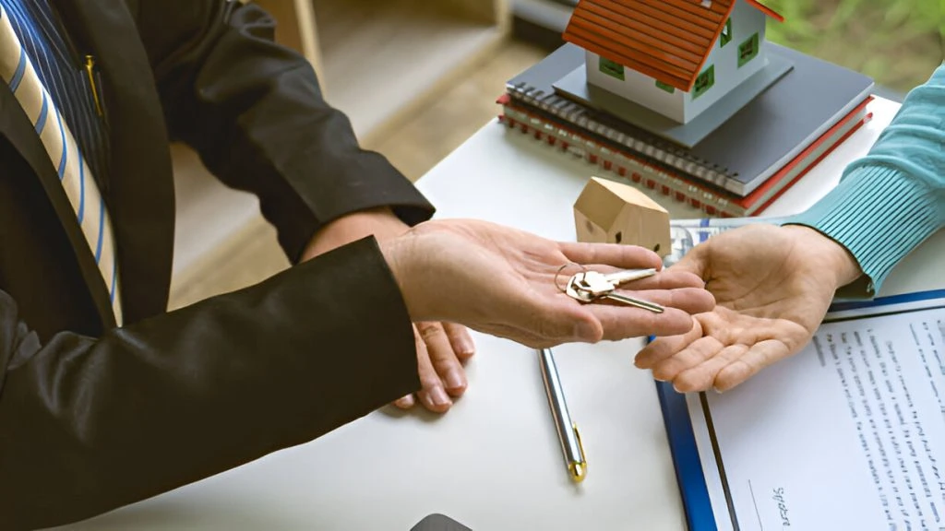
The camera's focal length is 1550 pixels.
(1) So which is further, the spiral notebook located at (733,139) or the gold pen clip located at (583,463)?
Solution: I'd go with the spiral notebook.
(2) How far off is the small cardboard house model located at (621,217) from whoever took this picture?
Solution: It's 1062 mm away.
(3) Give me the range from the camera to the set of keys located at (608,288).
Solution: Estimated at 978 mm.
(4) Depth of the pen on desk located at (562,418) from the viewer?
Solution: Around 1001 mm.
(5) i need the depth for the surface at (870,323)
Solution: Roughly 1030 mm from the viewpoint.
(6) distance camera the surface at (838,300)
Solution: It's about 1047 mm away.
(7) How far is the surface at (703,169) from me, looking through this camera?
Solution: Its depth is about 1129 mm.
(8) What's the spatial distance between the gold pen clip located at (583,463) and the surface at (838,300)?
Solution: Estimated: 217 mm.
